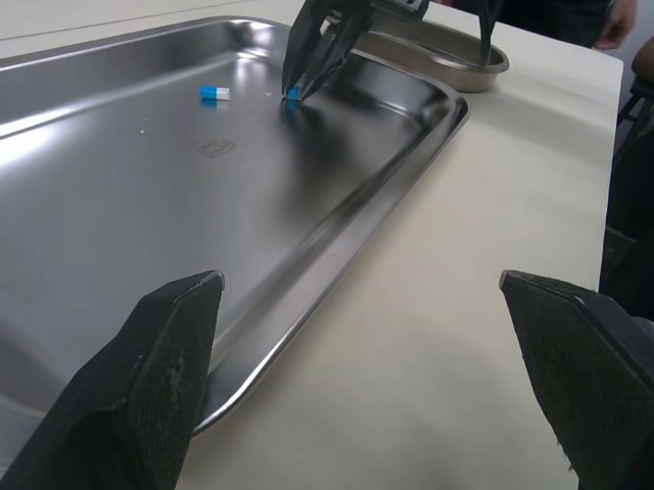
Q1. Depth reading at the spot at (208, 35)? [millimetres] Leave out the unit.
A1. 296

Q2. Report the depth value at the spot at (339, 458). [millimetres] Leave out the unit.
A2. 111

Q3. checking depth order, the spot at (403, 113) or the spot at (208, 395) nearer the camera?
A3. spot at (208, 395)

